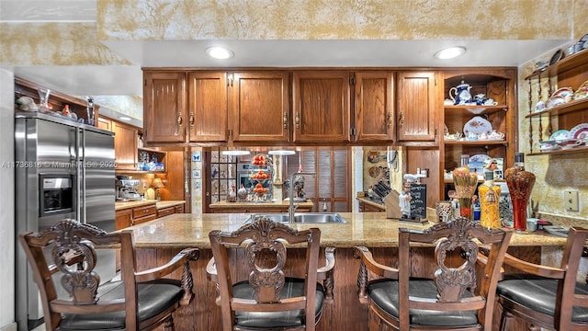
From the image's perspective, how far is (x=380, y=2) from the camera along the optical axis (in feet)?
5.94

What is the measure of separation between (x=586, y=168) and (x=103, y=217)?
162 inches

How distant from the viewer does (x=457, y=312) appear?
3.93 ft

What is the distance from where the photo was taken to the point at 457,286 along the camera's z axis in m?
1.11

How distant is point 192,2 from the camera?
1806 millimetres

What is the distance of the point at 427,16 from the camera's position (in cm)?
182

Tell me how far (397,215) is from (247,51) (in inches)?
65.9

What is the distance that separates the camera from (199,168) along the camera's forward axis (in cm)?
587

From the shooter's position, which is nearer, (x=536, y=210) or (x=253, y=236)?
(x=253, y=236)

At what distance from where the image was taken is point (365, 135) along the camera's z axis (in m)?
2.28

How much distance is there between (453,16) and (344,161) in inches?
160

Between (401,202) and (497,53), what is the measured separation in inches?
50.0

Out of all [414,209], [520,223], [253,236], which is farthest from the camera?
[414,209]

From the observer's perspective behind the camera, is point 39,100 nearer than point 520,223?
No

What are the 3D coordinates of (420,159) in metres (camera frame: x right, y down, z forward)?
(1.22, -0.06, 2.73)

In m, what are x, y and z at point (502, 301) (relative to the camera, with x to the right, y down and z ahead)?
(1.00, 0.65, 1.36)

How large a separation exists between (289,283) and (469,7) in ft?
6.60

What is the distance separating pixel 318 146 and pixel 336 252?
92 centimetres

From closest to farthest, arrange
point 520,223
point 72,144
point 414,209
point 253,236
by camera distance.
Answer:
point 253,236, point 520,223, point 414,209, point 72,144

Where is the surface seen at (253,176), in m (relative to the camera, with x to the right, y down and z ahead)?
(-0.69, 0.19, 4.79)

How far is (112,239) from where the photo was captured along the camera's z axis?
42.8 inches

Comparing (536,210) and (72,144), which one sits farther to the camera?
(72,144)

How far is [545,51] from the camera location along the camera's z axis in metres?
2.00
